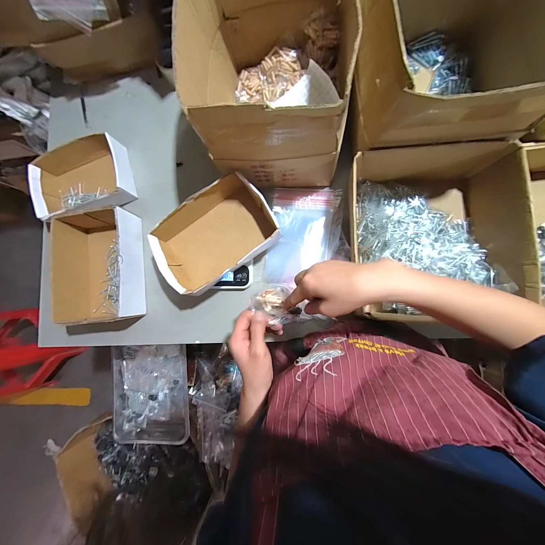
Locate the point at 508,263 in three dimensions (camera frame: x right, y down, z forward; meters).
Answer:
(0.415, -0.015, 0.415)

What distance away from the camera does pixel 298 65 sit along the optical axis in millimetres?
538

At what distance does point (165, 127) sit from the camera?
2.097ft

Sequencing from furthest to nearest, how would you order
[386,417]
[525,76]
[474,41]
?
[474,41], [525,76], [386,417]

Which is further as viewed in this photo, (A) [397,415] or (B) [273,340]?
(B) [273,340]

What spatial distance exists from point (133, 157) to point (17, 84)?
0.451 meters

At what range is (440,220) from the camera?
494 mm

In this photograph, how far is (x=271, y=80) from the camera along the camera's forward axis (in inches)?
22.08

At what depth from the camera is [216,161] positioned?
0.468 m

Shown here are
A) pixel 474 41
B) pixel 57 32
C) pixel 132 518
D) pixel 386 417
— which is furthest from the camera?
pixel 132 518

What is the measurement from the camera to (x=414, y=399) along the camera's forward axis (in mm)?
222

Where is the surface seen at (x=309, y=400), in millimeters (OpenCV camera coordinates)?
(41, 142, 263)

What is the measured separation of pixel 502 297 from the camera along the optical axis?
278mm

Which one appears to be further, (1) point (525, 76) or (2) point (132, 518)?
(2) point (132, 518)

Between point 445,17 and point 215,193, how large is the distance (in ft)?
2.062

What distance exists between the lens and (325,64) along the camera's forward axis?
20.83 inches

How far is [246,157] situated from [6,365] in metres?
1.611

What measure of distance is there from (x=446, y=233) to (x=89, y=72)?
97.0 cm

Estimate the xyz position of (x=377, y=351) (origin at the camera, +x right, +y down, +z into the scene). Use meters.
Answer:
(0.143, 0.107, 0.323)

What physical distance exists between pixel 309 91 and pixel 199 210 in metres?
0.337

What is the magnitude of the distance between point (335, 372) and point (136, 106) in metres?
0.804

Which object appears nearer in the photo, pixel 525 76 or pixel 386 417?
pixel 386 417

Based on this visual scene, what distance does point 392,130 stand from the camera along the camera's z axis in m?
0.383
